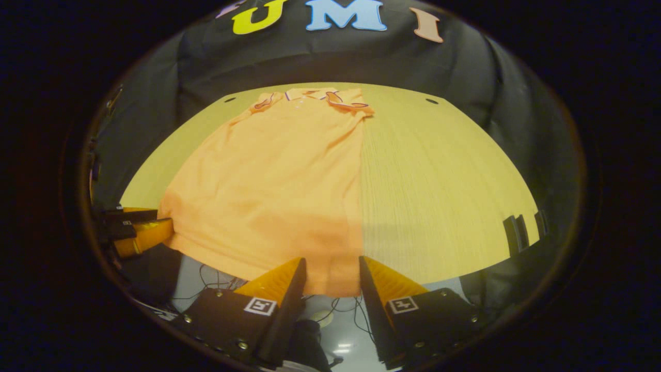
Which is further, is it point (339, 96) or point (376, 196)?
point (339, 96)

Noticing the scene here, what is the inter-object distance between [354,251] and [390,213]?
0.07 m

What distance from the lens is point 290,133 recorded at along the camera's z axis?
278mm

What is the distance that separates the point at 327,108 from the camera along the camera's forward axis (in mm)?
346

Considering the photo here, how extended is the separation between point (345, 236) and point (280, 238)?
0.07 m

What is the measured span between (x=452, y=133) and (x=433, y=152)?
152 millimetres

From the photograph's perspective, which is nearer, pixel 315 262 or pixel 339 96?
pixel 315 262

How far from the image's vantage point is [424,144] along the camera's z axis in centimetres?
26.3

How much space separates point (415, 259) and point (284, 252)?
0.13 meters

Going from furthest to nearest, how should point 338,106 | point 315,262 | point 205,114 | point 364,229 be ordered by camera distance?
1. point 205,114
2. point 338,106
3. point 364,229
4. point 315,262

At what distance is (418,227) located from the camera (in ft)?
0.54

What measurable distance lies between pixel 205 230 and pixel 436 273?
26.7cm

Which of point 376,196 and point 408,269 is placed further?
point 376,196

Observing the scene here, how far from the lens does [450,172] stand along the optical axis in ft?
0.72

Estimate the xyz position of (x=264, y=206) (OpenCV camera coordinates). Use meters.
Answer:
(-0.076, 0.021, 0.176)

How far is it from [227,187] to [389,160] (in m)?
0.24

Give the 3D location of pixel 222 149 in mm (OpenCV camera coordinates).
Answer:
(-204, -87, 251)

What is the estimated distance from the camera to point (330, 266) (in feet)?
0.45

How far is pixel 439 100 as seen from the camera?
498mm

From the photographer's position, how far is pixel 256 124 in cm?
30.5

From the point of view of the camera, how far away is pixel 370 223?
0.17m

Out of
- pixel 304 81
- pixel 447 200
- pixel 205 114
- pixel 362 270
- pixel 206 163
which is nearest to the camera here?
pixel 362 270

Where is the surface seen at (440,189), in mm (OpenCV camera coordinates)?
(156, -2, 197)
